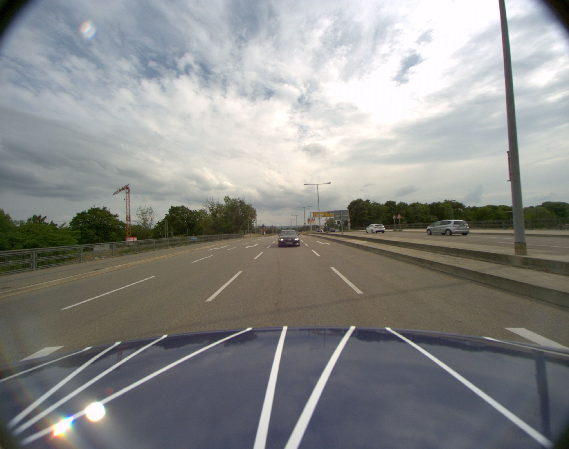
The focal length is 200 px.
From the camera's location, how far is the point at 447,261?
7.17m

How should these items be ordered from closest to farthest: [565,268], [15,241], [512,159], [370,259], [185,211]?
1. [565,268]
2. [512,159]
3. [370,259]
4. [15,241]
5. [185,211]

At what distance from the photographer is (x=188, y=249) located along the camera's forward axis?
18.4 metres

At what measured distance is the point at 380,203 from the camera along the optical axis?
77.7 m

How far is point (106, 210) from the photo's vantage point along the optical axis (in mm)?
60995

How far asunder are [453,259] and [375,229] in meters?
24.7

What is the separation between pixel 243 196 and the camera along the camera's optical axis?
48.2m

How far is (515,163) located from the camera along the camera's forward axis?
216 inches

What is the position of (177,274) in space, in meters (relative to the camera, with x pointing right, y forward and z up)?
(-4.50, 8.30, -1.97)

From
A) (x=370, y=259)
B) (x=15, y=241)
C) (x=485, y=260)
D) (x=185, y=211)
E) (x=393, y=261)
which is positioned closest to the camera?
(x=485, y=260)

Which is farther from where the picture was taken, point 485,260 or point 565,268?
point 485,260

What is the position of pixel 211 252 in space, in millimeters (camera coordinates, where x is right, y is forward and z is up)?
(-6186, 16671, -2117)

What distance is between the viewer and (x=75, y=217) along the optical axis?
58842mm

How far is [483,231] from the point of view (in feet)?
71.0

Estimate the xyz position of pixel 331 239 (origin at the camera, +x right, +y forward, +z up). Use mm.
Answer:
(5190, 22504, -1487)

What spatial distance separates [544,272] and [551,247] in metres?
8.19

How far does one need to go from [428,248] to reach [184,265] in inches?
467

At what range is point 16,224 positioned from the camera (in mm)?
43130

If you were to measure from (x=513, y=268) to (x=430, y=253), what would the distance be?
323cm

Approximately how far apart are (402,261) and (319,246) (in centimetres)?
872

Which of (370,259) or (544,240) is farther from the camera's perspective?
(544,240)

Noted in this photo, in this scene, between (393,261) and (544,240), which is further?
(544,240)

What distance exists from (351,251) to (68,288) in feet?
44.3
